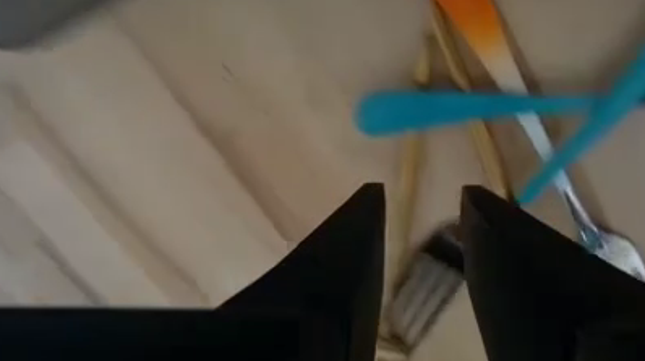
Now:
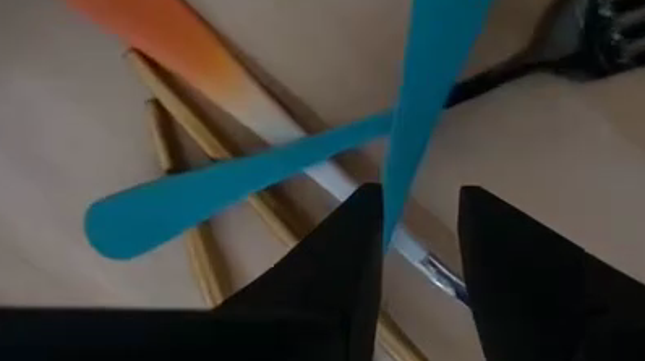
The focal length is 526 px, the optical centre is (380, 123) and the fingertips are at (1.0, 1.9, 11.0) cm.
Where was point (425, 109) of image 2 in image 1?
[622, 104]
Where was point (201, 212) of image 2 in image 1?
[435, 120]
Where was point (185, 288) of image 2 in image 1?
[386, 169]
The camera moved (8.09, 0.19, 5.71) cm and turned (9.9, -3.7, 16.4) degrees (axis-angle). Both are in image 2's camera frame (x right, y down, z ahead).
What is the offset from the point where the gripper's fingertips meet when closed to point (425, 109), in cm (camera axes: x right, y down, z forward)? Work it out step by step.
In image 1: (622, 104)
Lens distortion: small
Without the rotation = (622, 104) rotated by (-9.9, 3.7, -16.4) degrees = (661, 120)
Disparity in x = 661 - 425 = 236 px
Pixels from centre = 661 - 380 = 281 px
Depth = (focal length × move right - pixels from centre × move ahead) / disparity = (526 × 8.09 - 281 × 5.71) / 236 = (4255.34 - 1604.51) / 236 = 2650.83 / 236 = 11.2 cm
Right of the camera = (x - centre x) × depth / focal length = (425 - 380) × 11.2 / 526 = 1.0 cm
Down from the camera = (y - centre y) × depth / focal length = (109 - 123) × 11.2 / 526 = -0.3 cm
Offset = (right, down, depth) - fingertips = (1.0, -0.3, 11.2) - (1.0, 1.9, 11.0) = (0.0, -2.2, 0.2) cm
Between the fingers? no
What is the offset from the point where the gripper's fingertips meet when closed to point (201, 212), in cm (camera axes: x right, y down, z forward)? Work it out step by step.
In image 1: (435, 120)
Lens distortion: small
Without the rotation = (435, 120) rotated by (-9.9, 3.7, -16.4) degrees = (480, 190)
Disparity in x = 480 - 201 = 279 px
Pixels from centre = 480 - 380 = 100 px
Depth = (focal length × move right - pixels from centre × move ahead) / disparity = (526 × 8.09 - 100 × 5.71) / 279 = (4255.34 - 571) / 279 = 3684.34 / 279 = 13.2 cm
Right of the camera = (x - centre x) × depth / focal length = (201 - 380) × 13.2 / 526 = -4.5 cm
Down from the camera = (y - centre y) × depth / focal length = (212 - 123) × 13.2 / 526 = 2.2 cm
Offset = (right, down, depth) - fingertips = (-4.5, 2.2, 13.2) - (1.0, 1.9, 11.0) = (-5.5, 0.3, 2.2) cm
Between the fingers? no
